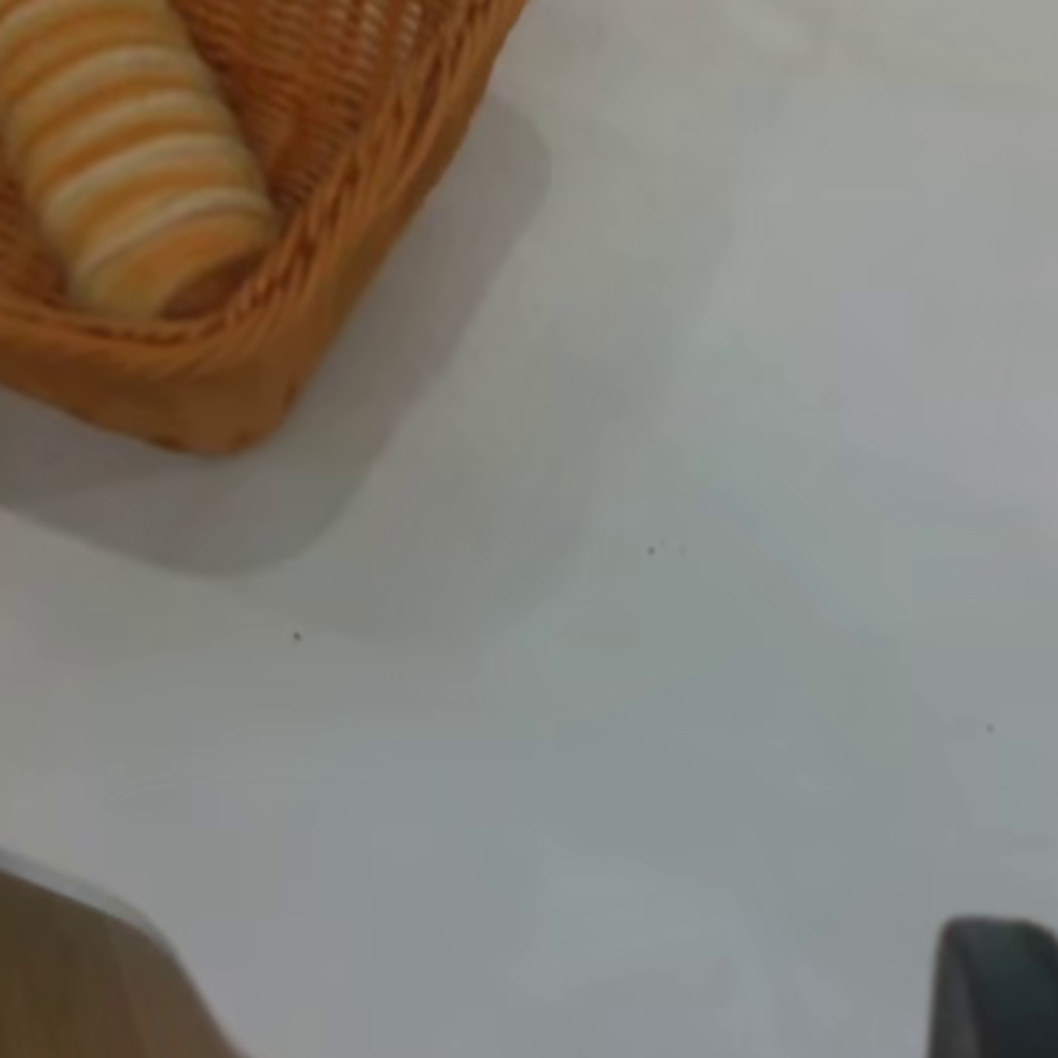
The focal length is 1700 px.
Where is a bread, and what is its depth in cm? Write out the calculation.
Pixel: (118, 130)
Edges: (10, 166), (212, 71)
Size in the image = sqrt((212 - 10)^2 + (166 - 71)^2) = 223 px
Physical size: about 6.4 cm
Depth = focal length * physical size / size in the image = 1700 * 6.4 / 223 = 48.8 cm
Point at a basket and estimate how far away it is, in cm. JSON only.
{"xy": [370, 186], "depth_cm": 42.6}
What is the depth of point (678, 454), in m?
0.50
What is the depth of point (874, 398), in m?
0.52
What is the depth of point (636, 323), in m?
0.53
